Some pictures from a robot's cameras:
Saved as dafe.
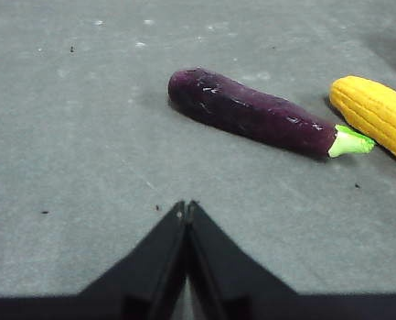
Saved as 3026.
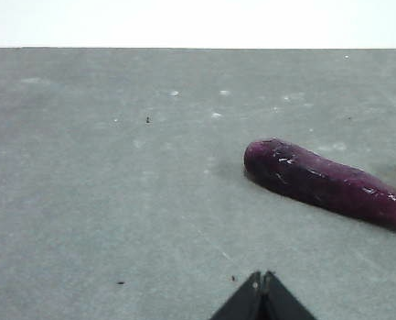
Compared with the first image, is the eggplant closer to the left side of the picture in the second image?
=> no
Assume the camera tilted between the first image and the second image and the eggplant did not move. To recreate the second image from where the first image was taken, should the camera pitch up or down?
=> up
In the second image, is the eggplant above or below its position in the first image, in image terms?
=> below
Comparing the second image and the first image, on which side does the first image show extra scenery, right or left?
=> right
